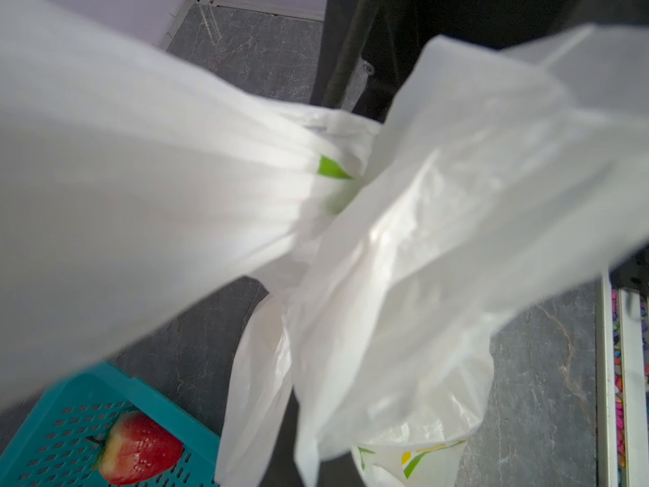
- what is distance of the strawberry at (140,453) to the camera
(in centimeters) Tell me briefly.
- Around 26 centimeters.
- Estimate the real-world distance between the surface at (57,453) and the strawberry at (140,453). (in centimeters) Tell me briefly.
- 7 centimeters
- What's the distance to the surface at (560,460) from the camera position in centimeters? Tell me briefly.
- Close to 31 centimeters.
